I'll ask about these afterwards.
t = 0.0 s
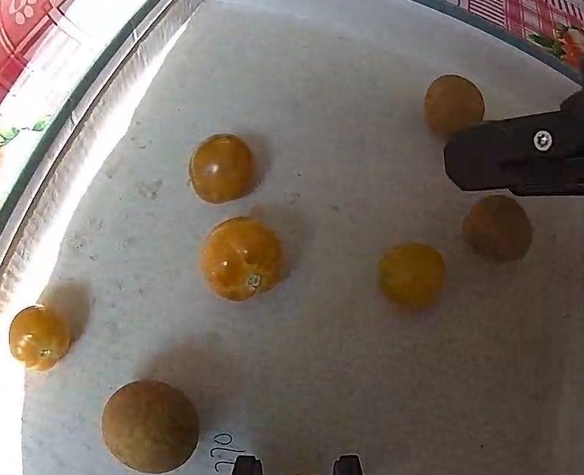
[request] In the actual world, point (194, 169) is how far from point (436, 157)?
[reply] 10.0 cm
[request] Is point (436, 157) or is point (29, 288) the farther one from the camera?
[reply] Point (436, 157)
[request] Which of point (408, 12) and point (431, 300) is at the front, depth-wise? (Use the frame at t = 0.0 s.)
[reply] Point (431, 300)
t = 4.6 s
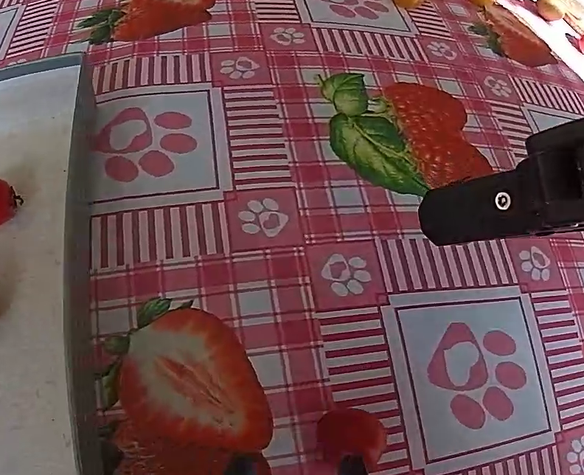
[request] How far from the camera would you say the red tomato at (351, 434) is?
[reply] 14.9 cm
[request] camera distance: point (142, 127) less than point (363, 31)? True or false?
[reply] True
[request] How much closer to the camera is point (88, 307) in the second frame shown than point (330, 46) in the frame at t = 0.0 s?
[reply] 5.5 cm
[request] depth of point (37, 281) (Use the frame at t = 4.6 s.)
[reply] 15.8 cm
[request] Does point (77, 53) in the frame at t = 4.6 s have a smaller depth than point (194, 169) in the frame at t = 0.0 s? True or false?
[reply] False
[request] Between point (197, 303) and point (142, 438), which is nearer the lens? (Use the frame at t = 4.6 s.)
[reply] Point (142, 438)
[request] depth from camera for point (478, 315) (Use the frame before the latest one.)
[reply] 15.6 cm
